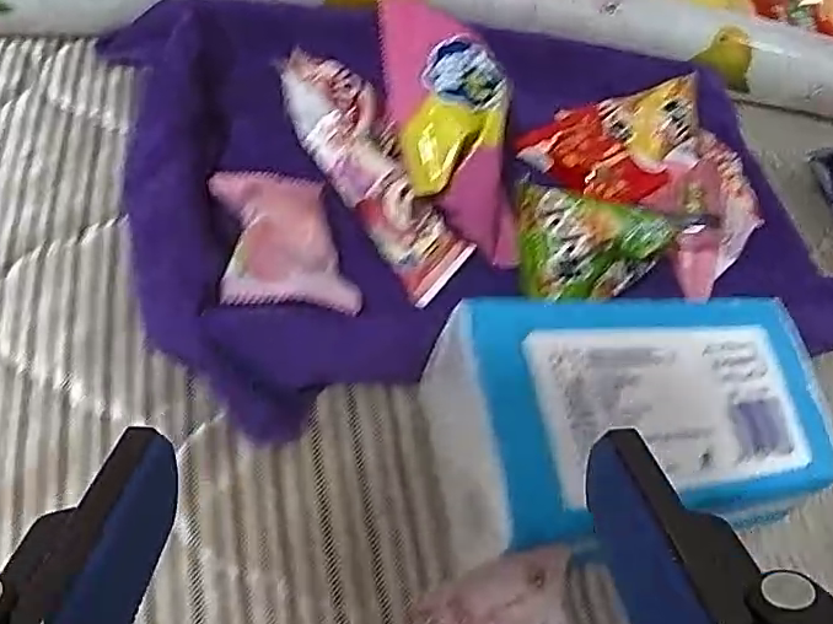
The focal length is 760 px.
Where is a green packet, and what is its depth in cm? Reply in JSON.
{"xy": [584, 249], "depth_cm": 31.6}
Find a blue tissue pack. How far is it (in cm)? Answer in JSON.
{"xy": [522, 388], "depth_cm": 24.4}
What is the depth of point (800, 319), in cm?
33.8
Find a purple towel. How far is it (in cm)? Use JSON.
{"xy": [209, 106], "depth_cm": 34.8}
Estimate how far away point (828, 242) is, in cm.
44.8
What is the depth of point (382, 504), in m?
0.267
